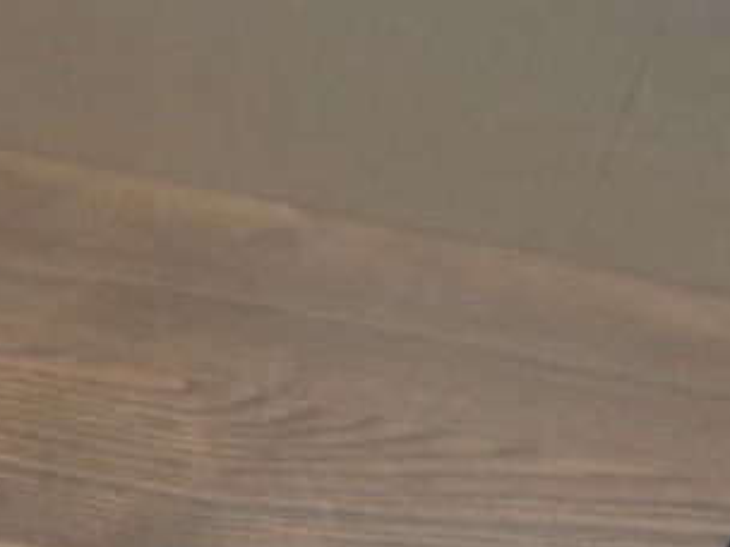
### Is the spot at (644, 94) more distant from the camera than 0.4 m? (Y/N)
Y

### distance from camera to the spot at (416, 75)? I need it in m.
~0.583 m

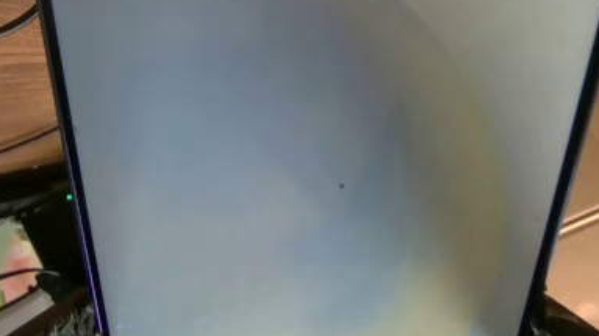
### Is the spot at (307, 213) more distant from the camera than 0.04 m? (Y/N)
Y

### distance from camera to the spot at (404, 91)? I need it in m.
~0.072 m

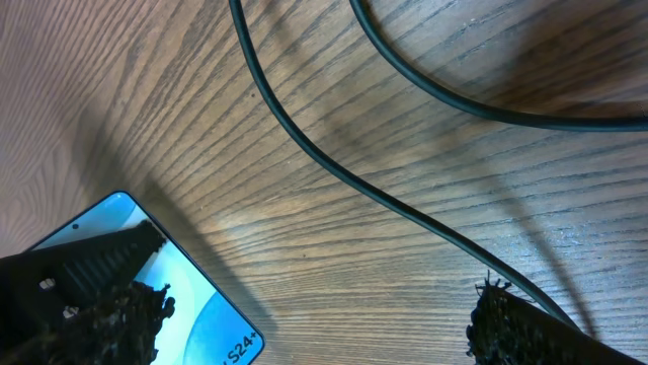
### Is the spot at (271, 196) more distant from the camera than 0.5 m? (Y/N)
N

### distance from camera to the spot at (385, 112)? I need it in m.
~0.145 m

